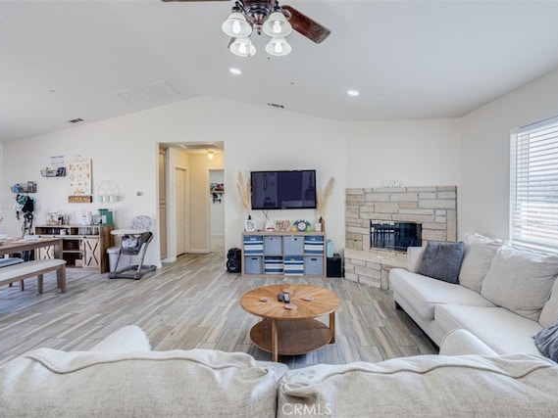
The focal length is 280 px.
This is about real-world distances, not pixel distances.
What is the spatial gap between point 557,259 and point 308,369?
2389 mm

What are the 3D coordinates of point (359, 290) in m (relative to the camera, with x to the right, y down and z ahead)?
(1.21, 1.22, 4.13)

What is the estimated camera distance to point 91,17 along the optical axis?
294 centimetres

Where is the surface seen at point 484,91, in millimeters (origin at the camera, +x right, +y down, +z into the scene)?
(2528, -1442, 3310)

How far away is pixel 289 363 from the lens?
7.57 feet

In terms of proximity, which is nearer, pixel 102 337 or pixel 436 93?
pixel 102 337

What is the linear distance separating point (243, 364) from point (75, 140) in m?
6.64

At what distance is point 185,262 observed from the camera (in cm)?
611

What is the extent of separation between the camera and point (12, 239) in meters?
4.26

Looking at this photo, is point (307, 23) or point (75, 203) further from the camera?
point (75, 203)

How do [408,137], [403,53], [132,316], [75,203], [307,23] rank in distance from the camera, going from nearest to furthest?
[307,23], [403,53], [132,316], [408,137], [75,203]

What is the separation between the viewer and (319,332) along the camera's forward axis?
2566mm

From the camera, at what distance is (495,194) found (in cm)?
354

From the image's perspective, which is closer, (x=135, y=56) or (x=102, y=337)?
(x=102, y=337)

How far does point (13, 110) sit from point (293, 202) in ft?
15.6

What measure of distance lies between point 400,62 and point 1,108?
5.83 meters

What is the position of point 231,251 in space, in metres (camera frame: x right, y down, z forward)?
(-0.85, 0.77, 5.16)

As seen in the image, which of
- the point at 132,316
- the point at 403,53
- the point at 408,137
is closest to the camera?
the point at 403,53

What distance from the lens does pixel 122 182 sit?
5636 millimetres

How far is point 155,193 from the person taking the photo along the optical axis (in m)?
5.54

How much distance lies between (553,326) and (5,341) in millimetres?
4505

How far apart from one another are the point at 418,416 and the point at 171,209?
20.6 feet

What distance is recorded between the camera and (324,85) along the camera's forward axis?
3.73 m
